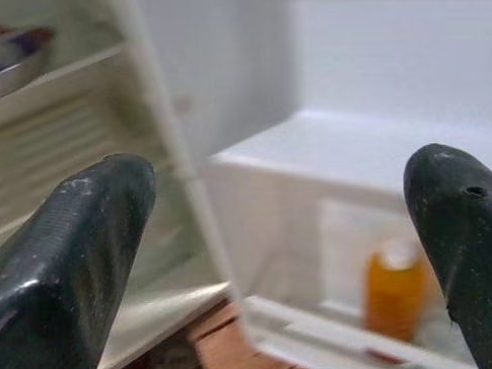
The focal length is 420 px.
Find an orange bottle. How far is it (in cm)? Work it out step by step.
Location: (396, 277)
Opposite edges: (366, 288), (424, 290)
Size in the image = sqrt((424 - 366)**2 + (290 - 288)**2) = 58 px
Physical size ~ 5.7 cm
Distance = focal length * physical size / size in the image = 420 * 5.7 / 58 = 41.3 cm
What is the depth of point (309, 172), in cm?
33.0
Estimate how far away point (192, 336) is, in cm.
69.6
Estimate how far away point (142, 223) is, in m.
0.10
